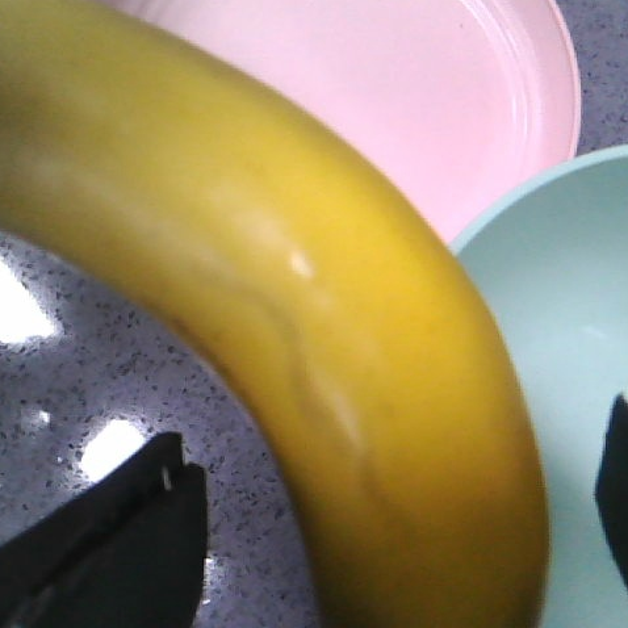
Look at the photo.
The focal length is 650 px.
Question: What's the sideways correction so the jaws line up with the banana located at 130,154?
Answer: 3.6 centimeters left

